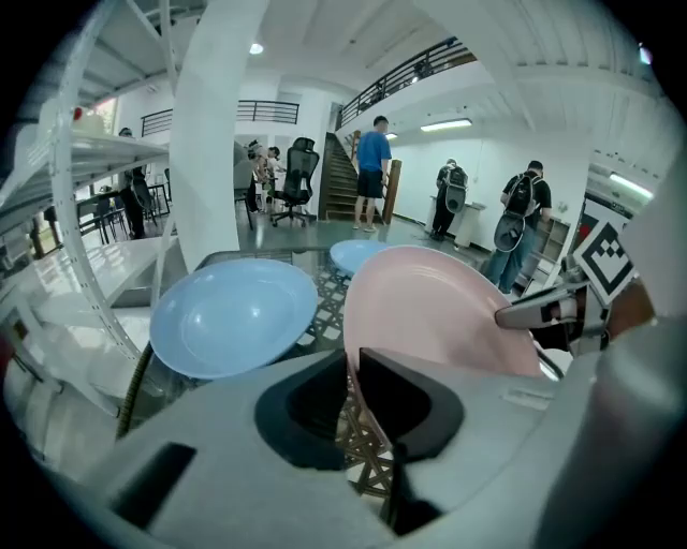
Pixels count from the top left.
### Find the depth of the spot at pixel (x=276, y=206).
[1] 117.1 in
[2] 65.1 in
1

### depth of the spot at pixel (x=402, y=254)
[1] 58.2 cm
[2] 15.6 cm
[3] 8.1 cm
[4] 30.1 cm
2

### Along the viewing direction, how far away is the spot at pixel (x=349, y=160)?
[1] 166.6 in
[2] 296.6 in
1

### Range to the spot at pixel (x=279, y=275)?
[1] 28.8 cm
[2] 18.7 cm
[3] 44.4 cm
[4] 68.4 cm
1

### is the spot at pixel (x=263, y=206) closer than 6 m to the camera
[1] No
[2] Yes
2

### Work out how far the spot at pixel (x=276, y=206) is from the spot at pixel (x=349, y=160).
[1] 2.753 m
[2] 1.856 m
1

